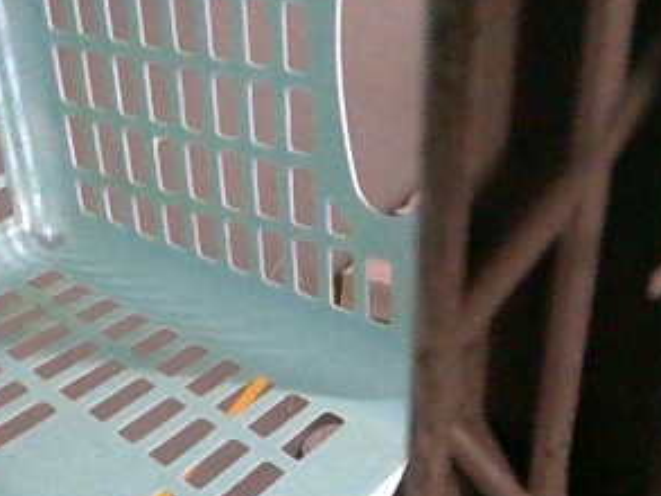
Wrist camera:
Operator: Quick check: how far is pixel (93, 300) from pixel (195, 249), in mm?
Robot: 41 millimetres
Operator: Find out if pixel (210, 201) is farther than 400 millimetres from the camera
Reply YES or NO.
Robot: NO
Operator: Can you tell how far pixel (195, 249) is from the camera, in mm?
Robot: 330 millimetres
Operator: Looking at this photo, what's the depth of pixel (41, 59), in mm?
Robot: 340 millimetres
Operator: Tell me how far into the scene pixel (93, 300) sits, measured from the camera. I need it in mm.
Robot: 330 millimetres
